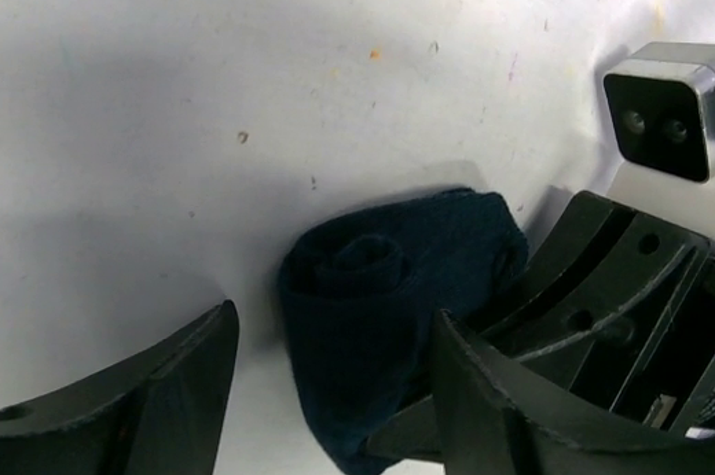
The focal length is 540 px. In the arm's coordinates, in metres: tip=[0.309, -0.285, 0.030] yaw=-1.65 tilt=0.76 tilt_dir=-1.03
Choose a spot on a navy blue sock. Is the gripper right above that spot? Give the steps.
Navy blue sock: pixel (365, 279)
Spot straight below the gripper: (331, 318)
Error right in the image ≈ 0.008 m
Error up in the image ≈ 0.011 m
Image right, in the arm's axes = (cos(yaw), sin(yaw)) = (cos(-1.65), sin(-1.65)) = (-0.079, -0.997)
Image up, in the arm's axes = (-sin(yaw), cos(yaw)) = (0.997, -0.079)
Move = error right · image right + error up · image up = 0.008 · (-0.079, -0.997) + 0.011 · (0.997, -0.079) = (0.010, -0.009) m
Target = tip + move = (0.309, -0.285) + (0.010, -0.009) = (0.319, -0.294) m
Distance to move = √(0.010² + (-0.009)²) = 0.013 m
Lined up (within 0.02 m)? 0.013 < 0.02, so yes
